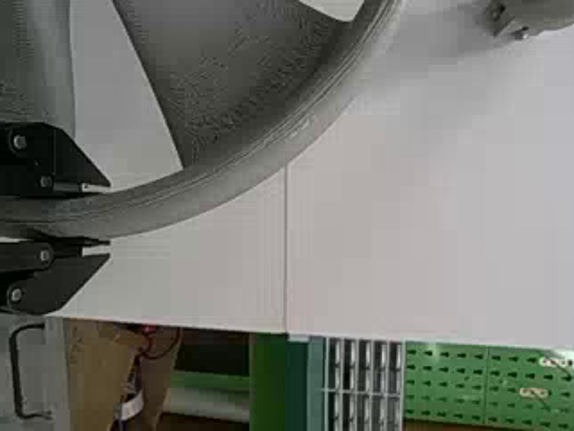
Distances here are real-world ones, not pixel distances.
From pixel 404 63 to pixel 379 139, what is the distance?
70 mm

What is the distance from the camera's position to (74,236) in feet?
0.408

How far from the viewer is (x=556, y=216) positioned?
350mm

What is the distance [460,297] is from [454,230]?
0.061m

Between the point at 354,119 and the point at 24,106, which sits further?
the point at 354,119

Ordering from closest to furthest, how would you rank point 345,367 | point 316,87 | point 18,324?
1. point 316,87
2. point 18,324
3. point 345,367

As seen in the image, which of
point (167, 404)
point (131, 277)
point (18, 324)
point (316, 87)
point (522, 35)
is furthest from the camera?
point (167, 404)

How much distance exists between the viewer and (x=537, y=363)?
119.2 centimetres

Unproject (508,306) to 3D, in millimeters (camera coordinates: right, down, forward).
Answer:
(199, 82, 358)

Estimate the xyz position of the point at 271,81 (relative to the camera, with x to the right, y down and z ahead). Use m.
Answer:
(-0.006, -0.051, 0.147)

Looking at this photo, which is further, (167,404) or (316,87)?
(167,404)

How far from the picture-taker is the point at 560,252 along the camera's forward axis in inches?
13.81

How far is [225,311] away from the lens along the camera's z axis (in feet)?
1.270

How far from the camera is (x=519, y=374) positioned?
1.198 meters

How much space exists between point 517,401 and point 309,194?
4.005 ft

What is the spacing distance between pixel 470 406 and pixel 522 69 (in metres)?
1.188

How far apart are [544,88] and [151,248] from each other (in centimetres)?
39.3

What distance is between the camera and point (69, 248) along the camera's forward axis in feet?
0.408

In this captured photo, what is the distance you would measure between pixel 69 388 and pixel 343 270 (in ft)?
2.340

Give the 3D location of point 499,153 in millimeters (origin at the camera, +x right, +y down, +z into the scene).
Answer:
(187, -55, 352)

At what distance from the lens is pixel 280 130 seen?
122 mm

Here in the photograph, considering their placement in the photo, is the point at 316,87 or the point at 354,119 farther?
the point at 354,119

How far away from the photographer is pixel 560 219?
1.147 feet
